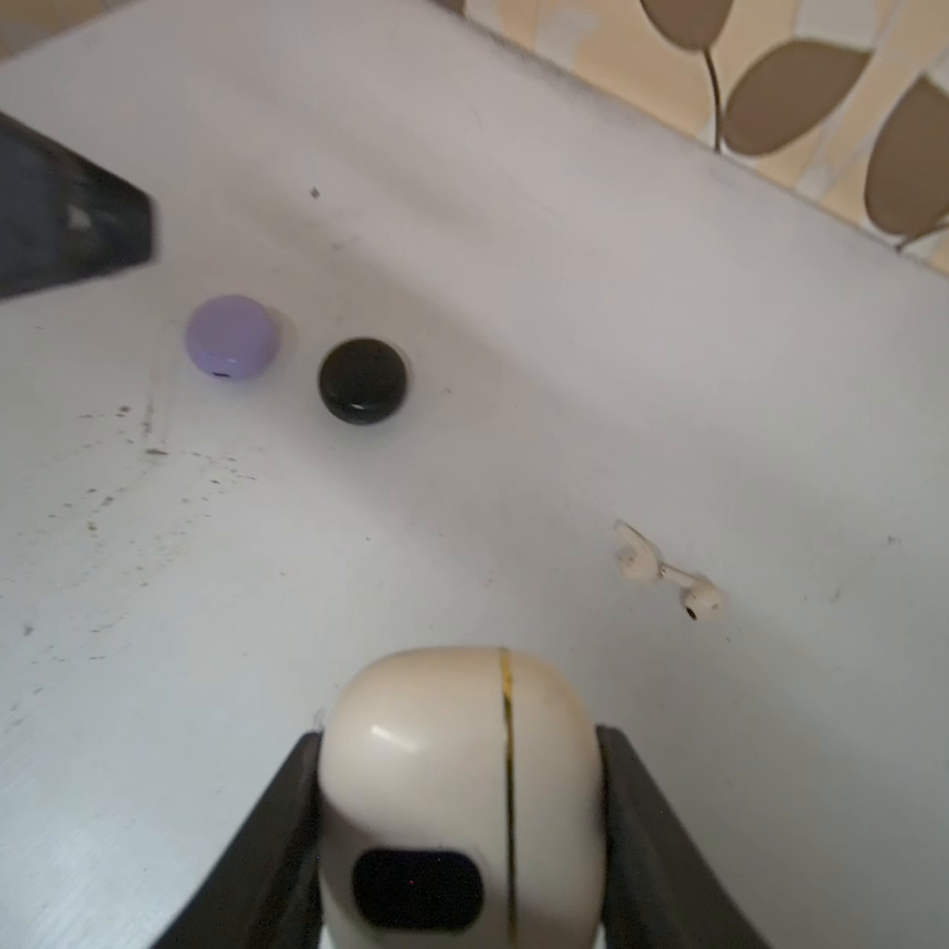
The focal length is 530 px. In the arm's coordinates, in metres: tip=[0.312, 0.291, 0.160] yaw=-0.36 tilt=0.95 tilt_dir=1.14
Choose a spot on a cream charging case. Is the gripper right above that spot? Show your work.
Cream charging case: pixel (444, 806)
Going straight down, the gripper lands at: (453, 764)
Error right in the picture ≈ -0.002 m
Error up in the picture ≈ -0.005 m
Picture right, in the arm's axes = (cos(yaw), sin(yaw)) = (cos(-0.36), sin(-0.36)) = (0.936, -0.352)
Picture up, in the arm's axes = (-sin(yaw), cos(yaw)) = (0.352, 0.936)
Move = error right × picture right + error up × picture up = -0.002 × (0.936, -0.352) + (-0.005) × (0.352, 0.936) = (-0.004, -0.004) m
Target = tip + move = (0.312, 0.291) + (-0.004, -0.004) = (0.308, 0.287) m
Length of the move = √((-0.004)² + (-0.004)²) = 0.006 m
Lined up (within 0.02 m)? 0.006 < 0.02, so yes
